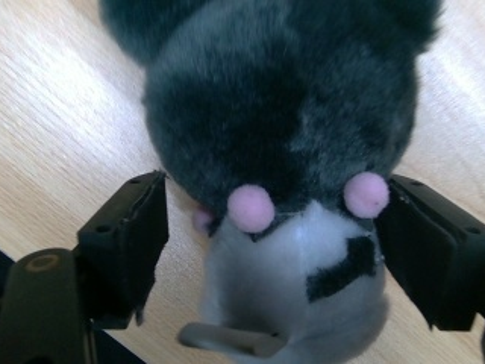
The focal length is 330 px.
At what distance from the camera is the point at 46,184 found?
125 millimetres

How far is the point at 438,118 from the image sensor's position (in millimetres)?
114

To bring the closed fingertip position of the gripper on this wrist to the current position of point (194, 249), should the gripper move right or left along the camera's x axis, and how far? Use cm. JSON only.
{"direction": "left", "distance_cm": 2.7}

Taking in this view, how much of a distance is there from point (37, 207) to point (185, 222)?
0.058 meters

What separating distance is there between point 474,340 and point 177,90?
143mm

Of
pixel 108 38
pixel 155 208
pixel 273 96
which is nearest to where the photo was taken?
pixel 273 96

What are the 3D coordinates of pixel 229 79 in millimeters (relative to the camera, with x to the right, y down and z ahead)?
(-2, -19, 61)

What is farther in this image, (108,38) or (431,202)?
(108,38)

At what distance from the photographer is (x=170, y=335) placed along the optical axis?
0.436 feet

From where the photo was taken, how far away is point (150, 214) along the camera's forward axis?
0.085m

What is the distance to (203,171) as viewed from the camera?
0.221ft

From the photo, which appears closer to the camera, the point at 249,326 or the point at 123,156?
the point at 249,326

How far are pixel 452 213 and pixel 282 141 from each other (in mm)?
41

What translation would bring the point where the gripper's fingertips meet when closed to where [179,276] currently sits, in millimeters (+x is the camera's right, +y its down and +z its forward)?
(-34, 30, 16)

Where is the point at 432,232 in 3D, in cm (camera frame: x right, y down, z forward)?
(4.0, 1.1, 6.9)

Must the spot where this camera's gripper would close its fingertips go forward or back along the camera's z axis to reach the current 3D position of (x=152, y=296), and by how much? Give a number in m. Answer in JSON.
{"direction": "forward", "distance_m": 0.018}

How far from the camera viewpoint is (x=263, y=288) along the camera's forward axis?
0.211 feet

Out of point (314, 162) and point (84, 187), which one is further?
point (84, 187)

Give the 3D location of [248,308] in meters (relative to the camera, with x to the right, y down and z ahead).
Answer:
(0.001, 0.025, 0.066)

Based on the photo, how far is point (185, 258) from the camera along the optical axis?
0.417 ft

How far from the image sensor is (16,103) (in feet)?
0.393

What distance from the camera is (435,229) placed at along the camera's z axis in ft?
0.223

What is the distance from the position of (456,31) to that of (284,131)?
0.090 meters

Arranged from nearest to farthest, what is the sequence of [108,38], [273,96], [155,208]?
[273,96], [155,208], [108,38]

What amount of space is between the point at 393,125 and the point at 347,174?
0.54 inches

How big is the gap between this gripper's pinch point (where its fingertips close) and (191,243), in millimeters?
36

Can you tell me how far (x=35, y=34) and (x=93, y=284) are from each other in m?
0.096
